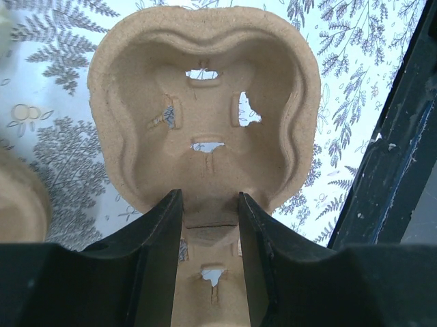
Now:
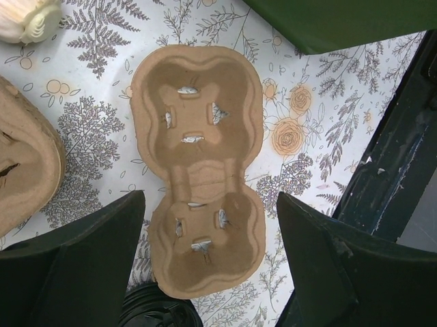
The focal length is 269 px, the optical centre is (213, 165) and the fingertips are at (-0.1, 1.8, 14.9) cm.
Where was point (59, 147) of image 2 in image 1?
[38, 190]
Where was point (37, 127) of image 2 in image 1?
[6, 175]
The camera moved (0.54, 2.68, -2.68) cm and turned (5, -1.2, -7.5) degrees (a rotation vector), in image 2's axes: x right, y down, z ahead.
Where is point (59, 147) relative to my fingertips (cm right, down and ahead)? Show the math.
Match in image 1: (38, 190)
Lens distortion: small
With the camera's turn undone = (38, 190) rotated by (-5, 1.2, 7.5) degrees = (41, 191)
Parallax in y = 191 - 147 = 44 px
Pixels from centre = 191 - 165 = 26 px
Depth = (focal length * move down - pixels from centre * move ahead) / parallax = (269 * 2.68 - 26 * (-2.68)) / 44 = (720.92 - (-69.68)) / 44 = 790.6 / 44 = 18.0 cm
Right of the camera = (x - centre x) * depth / focal length = (59 - 213) * 18.0 / 269 = -10.3 cm
Down from the camera = (y - centre y) * depth / focal length = (147 - 165) * 18.0 / 269 = -1.2 cm
From the fingertips = (right, down, depth) - fingertips = (-10.3, -1.2, 18.0) - (-0.1, 1.8, 14.9) = (-10.2, -3.0, 3.1) cm
Between the fingers? no
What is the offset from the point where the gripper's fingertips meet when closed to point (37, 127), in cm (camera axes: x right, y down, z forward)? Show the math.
Match in image 1: (6, 175)
Lens distortion: small
With the camera's turn undone = (6, 175) rotated by (-5, 1.2, 7.5) degrees = (13, 172)
Parallax in y = 172 - 127 = 45 px
Pixels from centre = 172 - 165 = 7 px
Depth = (focal length * move down - pixels from centre * move ahead) / parallax = (269 * 2.68 - 7 * (-2.68)) / 45 = (720.92 - (-18.76)) / 45 = 739.68 / 45 = 16.4 cm
Right of the camera: about -10.9 cm
Down from the camera: about -2.4 cm
From the fingertips = (right, down, depth) - fingertips = (-10.9, -2.4, 16.4) - (-0.1, 1.8, 14.9) = (-10.8, -4.2, 1.5) cm
Between the fingers? no
